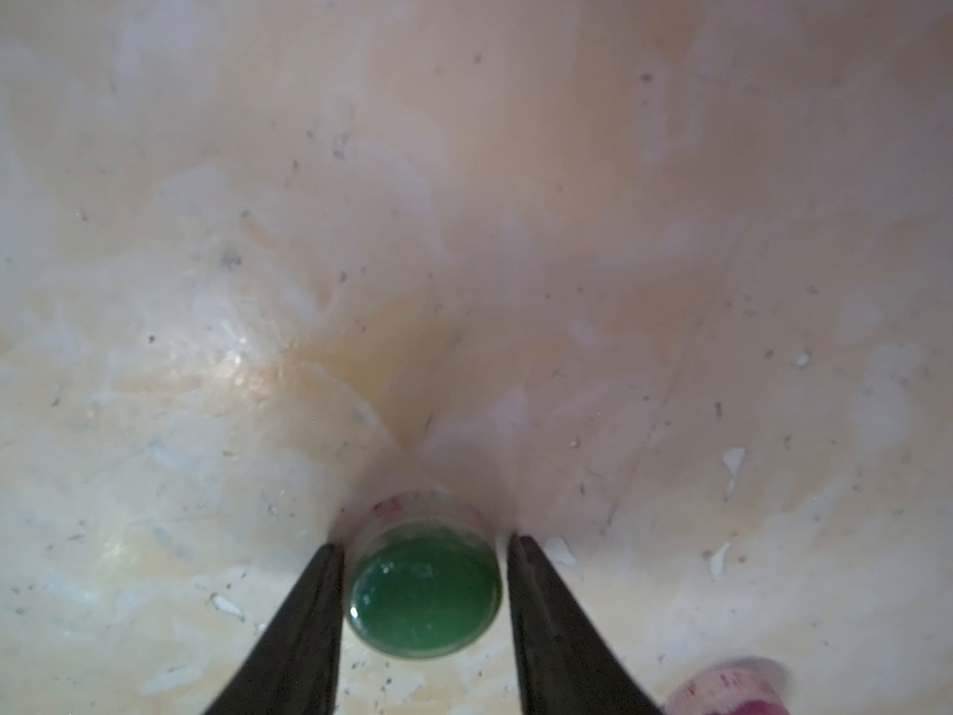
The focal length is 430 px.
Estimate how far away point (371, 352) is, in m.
0.08
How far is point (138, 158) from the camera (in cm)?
6.7
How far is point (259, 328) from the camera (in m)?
0.08
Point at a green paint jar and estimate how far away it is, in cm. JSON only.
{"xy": [424, 579], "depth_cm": 8.5}
